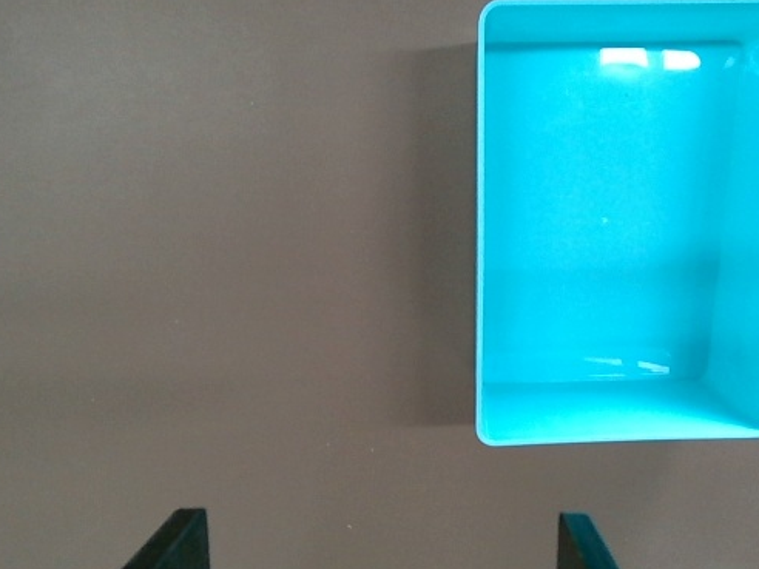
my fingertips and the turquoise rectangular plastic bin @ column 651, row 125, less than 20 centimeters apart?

No

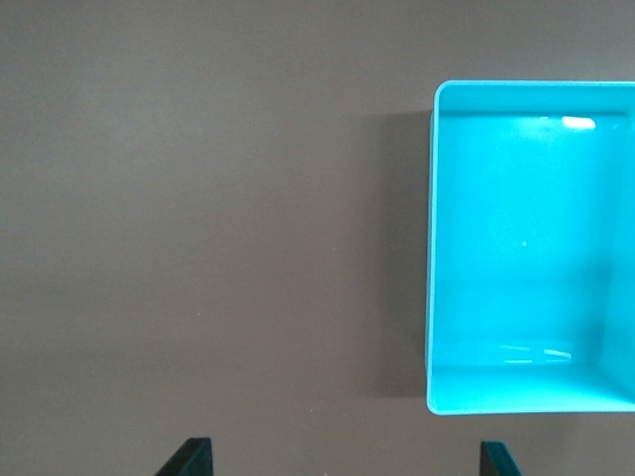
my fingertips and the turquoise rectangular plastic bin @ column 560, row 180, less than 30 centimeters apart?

No

